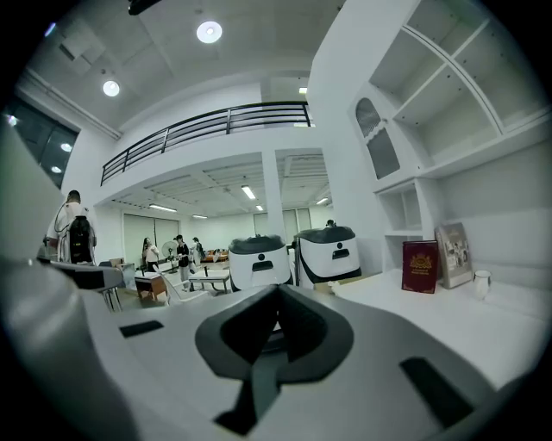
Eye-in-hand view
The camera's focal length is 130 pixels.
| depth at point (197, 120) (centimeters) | 218.8 |
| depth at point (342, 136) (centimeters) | 132.0 |
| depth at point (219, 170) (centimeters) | 275.0 |
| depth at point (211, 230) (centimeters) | 616.8 |
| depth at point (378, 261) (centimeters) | 100.2 |
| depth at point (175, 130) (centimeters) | 216.1 |
